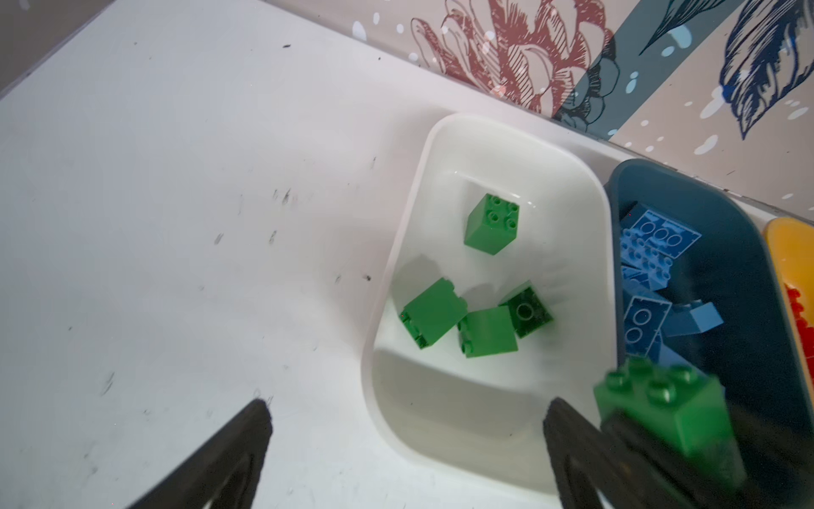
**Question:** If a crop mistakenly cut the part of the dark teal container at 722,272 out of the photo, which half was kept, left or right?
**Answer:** left

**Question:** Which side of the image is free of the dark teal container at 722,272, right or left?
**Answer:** left

